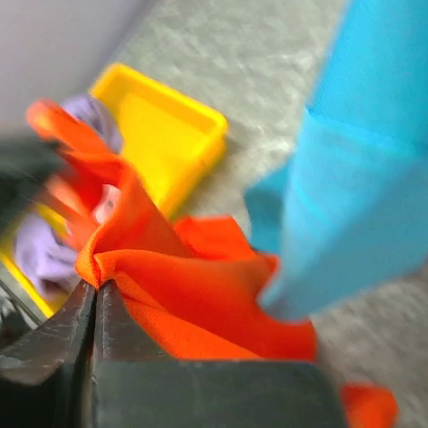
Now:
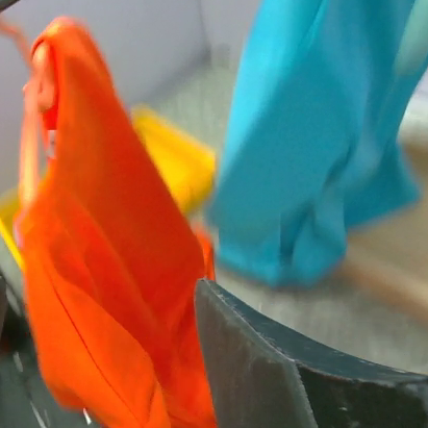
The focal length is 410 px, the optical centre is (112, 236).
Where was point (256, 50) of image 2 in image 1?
[339, 132]
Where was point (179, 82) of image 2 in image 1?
[155, 13]
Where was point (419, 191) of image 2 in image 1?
out of view
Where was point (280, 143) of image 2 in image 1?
[380, 238]
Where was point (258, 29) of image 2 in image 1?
[338, 96]
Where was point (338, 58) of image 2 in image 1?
out of view
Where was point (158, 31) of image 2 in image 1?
out of view
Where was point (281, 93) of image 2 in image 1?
[390, 195]
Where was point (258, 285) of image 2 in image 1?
hidden
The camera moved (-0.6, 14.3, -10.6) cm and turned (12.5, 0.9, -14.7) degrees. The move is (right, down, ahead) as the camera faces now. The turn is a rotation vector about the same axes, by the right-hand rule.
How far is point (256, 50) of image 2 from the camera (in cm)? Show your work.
Match in image 1: (339, 132)
Lens distortion: small
With the camera's turn undone = (339, 132) rotated by (-12.5, -0.9, 14.7) degrees = (334, 281)
Disparity in y = 281 − 50 = 231 px
Pixels from centre = 281 − 236 = 45 px
Depth = (focal length × move down − pixels from centre × move ahead) / disparity = (410 × 14.3 − 45 × (-10.6)) / 231 = (5863 − (-477)) / 231 = 6340 / 231 = 27.4 cm
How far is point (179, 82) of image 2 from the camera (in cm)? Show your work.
Match in image 1: (155, 13)
Lens distortion: small
With the camera's turn undone = (155, 13) rotated by (-12.5, -0.9, 14.7) degrees = (185, 133)
Disparity in y = 133 − 82 = 51 px
Pixels from centre = 133 − 236 = -103 px
Depth = (focal length × move down − pixels from centre × move ahead) / disparity = (410 × 14.3 − (-103) × (-10.6)) / 51 = (5863 − 1091.8) / 51 = 4771.2 / 51 = 93.6 cm
